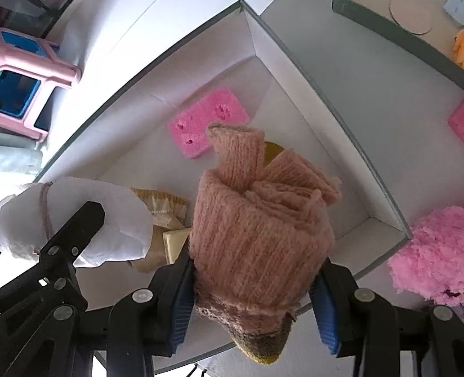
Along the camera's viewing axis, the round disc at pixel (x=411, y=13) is 204 millimetres out.
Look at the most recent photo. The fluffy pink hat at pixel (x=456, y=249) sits 160 millimetres from the camera.
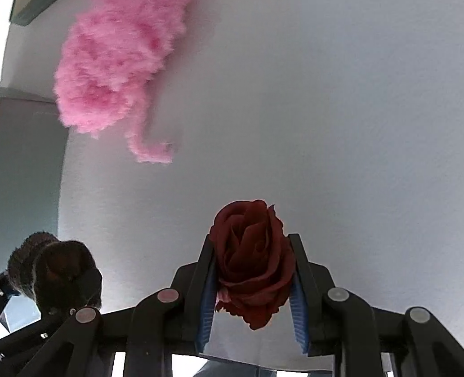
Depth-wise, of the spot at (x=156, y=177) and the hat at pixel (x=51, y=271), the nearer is the hat at pixel (x=51, y=271).
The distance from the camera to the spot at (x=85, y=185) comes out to 253 millimetres.
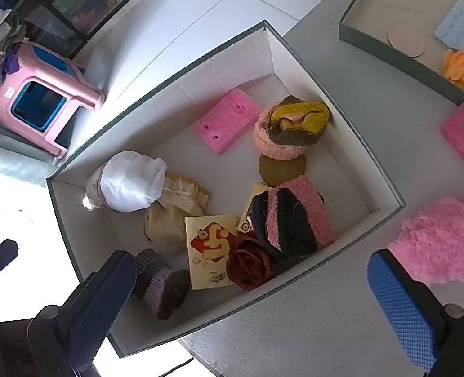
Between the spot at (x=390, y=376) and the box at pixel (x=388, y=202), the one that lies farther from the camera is the spot at (x=390, y=376).
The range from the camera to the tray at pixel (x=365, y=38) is 253 millimetres.
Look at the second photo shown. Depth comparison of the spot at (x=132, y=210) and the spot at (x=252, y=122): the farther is the spot at (x=132, y=210).
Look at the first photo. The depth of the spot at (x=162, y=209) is 236 millimetres.
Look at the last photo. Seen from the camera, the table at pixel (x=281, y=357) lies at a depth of 256 millimetres.
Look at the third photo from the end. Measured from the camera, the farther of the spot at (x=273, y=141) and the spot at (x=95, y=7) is the spot at (x=95, y=7).
